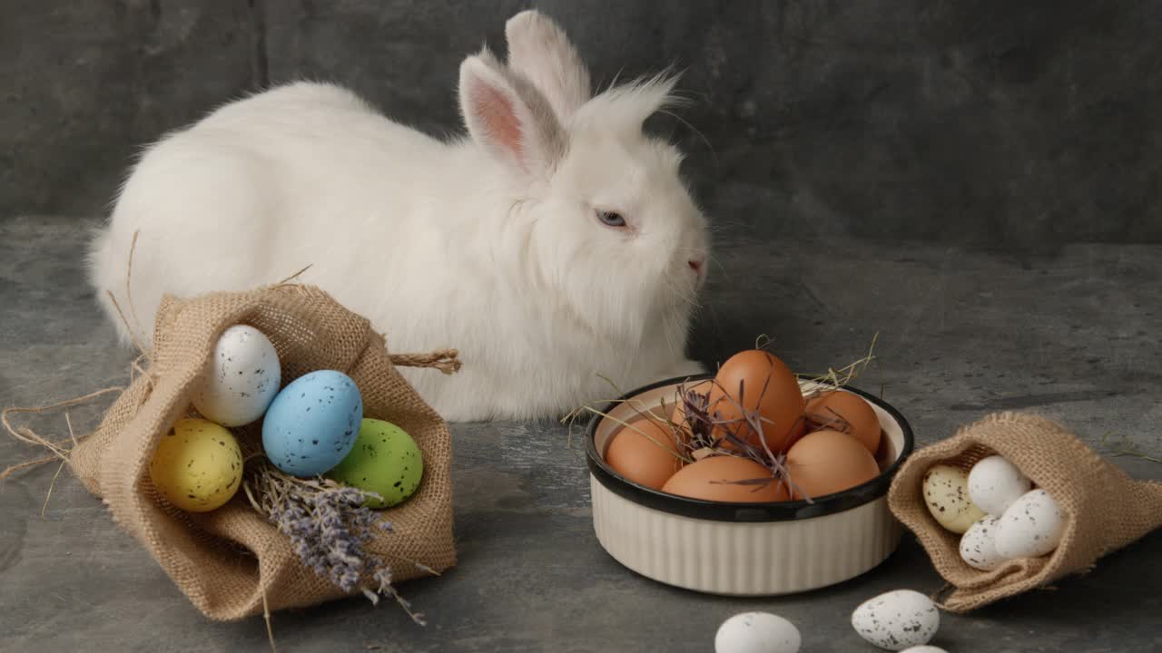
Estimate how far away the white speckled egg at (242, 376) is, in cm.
232.6
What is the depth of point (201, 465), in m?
2.307
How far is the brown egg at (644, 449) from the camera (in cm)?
248.4
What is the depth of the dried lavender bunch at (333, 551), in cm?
232.2
